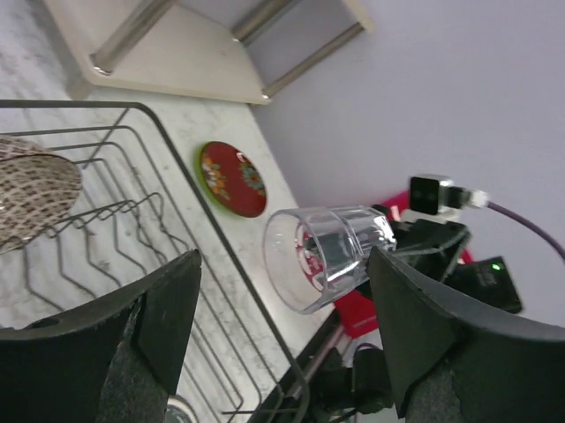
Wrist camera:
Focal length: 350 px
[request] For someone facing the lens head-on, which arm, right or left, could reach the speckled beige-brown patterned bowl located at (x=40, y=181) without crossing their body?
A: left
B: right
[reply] B
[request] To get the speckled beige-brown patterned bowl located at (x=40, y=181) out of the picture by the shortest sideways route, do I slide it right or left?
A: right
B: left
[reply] B
